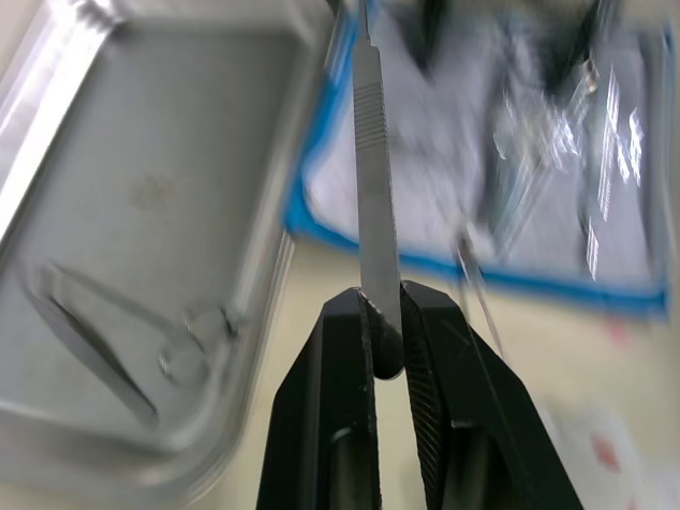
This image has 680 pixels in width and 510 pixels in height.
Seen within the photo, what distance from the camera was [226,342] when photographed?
0.698 feet

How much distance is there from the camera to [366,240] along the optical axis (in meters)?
0.106

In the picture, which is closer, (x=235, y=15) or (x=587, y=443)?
(x=587, y=443)

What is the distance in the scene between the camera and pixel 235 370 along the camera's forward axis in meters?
0.207

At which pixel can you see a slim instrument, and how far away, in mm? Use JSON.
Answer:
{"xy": [373, 212], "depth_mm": 110}

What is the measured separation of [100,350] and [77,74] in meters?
0.194

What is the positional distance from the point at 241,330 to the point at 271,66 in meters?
0.171

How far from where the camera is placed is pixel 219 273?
22.7 centimetres

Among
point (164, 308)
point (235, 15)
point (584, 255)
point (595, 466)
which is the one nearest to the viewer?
point (595, 466)

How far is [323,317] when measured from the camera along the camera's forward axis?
3.15 inches

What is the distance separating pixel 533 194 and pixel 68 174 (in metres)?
0.284

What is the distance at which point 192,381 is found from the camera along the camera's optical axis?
0.209m

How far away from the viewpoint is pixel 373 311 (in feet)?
0.310

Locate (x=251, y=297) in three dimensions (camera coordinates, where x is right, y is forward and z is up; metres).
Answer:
(-0.046, 0.218, -0.022)

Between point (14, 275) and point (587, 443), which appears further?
point (14, 275)

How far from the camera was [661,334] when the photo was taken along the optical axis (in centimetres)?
18.5

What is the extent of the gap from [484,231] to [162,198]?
0.185m

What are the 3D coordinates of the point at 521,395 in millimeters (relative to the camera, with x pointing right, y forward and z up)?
(28, 63, -21)
